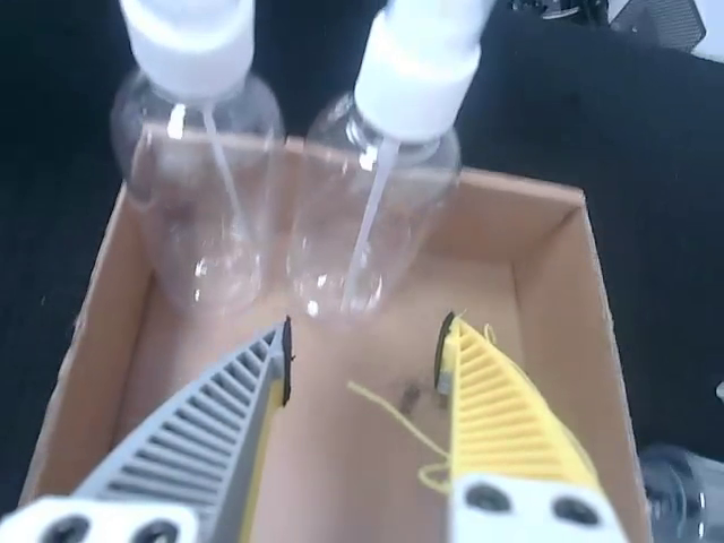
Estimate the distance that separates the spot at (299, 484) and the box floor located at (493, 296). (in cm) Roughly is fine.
Just about 11 cm.

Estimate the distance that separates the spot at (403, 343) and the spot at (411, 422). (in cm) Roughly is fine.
Just about 3 cm.

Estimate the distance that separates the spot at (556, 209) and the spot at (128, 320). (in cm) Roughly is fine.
Just about 16 cm.

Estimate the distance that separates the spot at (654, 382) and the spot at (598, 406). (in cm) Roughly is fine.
Just about 7 cm.

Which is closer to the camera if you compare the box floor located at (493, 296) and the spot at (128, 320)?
Looks like the spot at (128, 320).

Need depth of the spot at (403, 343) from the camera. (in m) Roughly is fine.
0.21 m.

